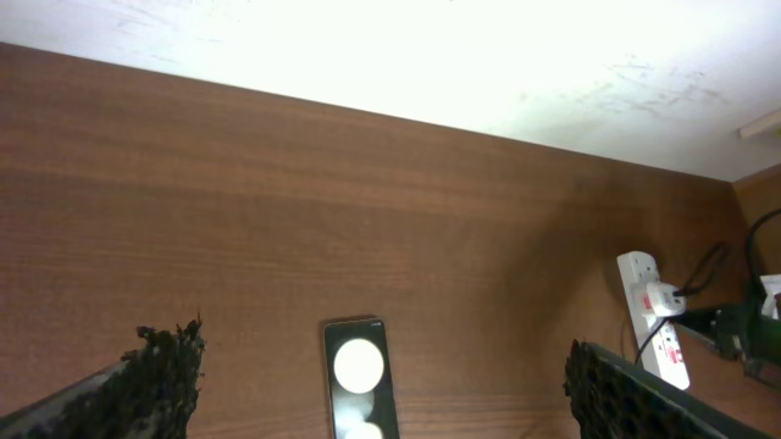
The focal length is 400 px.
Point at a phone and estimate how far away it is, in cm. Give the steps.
Location: (356, 342)
Edge pixels: (329, 384), (391, 377)
Size in the image = √((391 - 329)² + (384 - 377)²) = 62 px
Physical size ≈ 7.0 cm
Depth = focal length · physical size / size in the image = 400 · 7.0 / 62 = 45.2 cm
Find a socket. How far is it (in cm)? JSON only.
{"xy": [663, 359], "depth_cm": 57.6}
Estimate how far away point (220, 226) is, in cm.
44.2
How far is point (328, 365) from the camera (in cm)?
42.6
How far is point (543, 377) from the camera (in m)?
0.520
